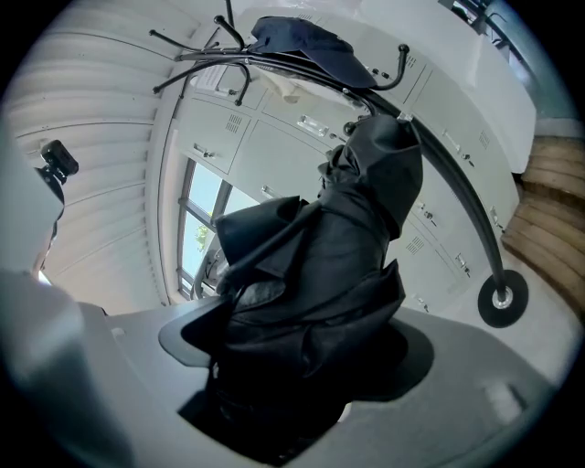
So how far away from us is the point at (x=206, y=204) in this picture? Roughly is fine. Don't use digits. one hundred fifty-nine centimetres
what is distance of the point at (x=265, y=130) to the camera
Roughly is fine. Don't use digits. forty-four centimetres
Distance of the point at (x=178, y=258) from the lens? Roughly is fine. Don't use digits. two hundred twenty-three centimetres
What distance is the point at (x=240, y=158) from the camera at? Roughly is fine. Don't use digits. fifty centimetres
